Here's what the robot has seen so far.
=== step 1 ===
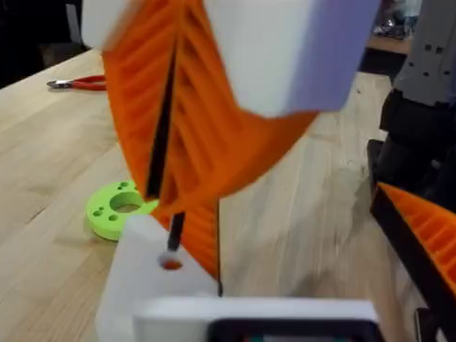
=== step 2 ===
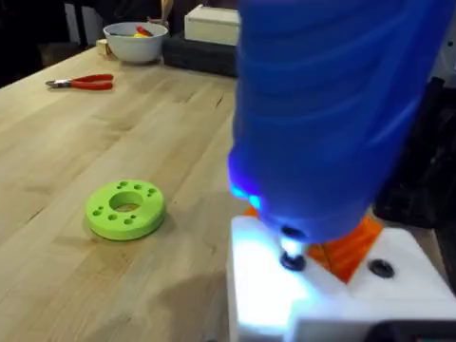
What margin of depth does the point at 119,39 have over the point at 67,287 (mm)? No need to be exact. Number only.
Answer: 460
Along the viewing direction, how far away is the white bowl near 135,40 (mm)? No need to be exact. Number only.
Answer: 776
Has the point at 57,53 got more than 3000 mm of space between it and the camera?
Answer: Nope.
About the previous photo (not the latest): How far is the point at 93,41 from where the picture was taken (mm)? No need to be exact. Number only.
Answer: 135
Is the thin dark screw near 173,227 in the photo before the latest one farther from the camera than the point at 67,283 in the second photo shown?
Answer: Nope.
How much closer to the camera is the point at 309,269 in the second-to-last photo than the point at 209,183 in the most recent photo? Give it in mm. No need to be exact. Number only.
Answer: 104
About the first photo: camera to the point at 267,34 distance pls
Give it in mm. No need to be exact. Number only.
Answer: 82
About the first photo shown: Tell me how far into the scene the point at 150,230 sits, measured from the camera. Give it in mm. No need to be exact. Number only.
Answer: 126
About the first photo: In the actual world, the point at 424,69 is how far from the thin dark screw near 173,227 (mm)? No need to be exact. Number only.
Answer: 374
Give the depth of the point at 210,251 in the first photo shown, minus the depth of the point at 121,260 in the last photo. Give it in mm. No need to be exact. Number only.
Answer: -177
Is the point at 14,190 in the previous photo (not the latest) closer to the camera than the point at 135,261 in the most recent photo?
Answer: Nope.
